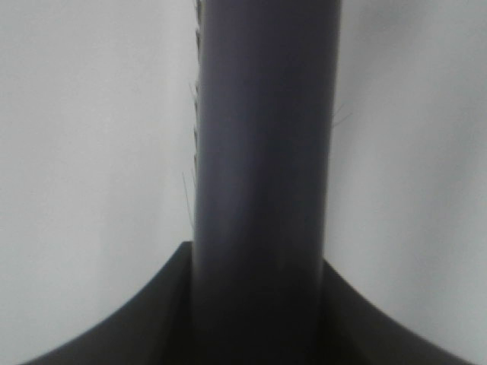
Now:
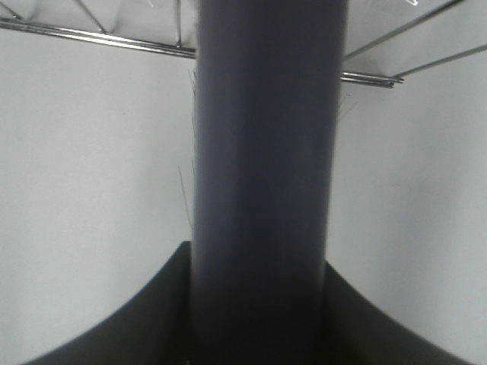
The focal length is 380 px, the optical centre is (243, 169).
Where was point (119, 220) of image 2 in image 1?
[177, 39]
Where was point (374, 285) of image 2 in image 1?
[420, 131]
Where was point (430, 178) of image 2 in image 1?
out of view
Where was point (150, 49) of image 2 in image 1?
out of view
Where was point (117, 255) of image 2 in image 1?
[173, 76]
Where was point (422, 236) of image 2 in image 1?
[475, 84]
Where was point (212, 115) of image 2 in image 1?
moved
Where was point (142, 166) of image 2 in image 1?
out of view
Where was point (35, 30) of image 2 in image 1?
out of view
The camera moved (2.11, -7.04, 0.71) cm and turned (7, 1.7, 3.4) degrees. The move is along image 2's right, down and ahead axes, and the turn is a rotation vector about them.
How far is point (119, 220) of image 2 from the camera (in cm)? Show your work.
In image 1: (177, 39)
Lens distortion: small
With the camera's turn undone = (177, 39) rotated by (-7, -1.7, -3.4) degrees = (162, 93)
Shift in y = 93 - 220 = -127 px
Pixels from centre = 93 - 169 = -76 px
Depth = (focal length × move down - pixels from centre × move ahead) / shift = (380 × (-7.04) - (-76) × 0.71) / (-127) = (-2675.2 - (-53.96)) / (-127) = -2621.24 / (-127) = 20.6 cm
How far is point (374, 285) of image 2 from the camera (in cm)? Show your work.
In image 1: (420, 131)
Lens distortion: small
With the camera's turn undone = (420, 131) rotated by (-7, -1.7, -3.4) degrees = (404, 168)
Shift in y = 168 - 285 = -117 px
Pixels from centre = 168 - 169 = -1 px
Depth = (focal length × move down - pixels from centre × move ahead) / shift = (380 × (-7.04) - (-1) × 0.71) / (-117) = (-2675.2 - (-0.71)) / (-117) = -2674.49 / (-117) = 22.9 cm
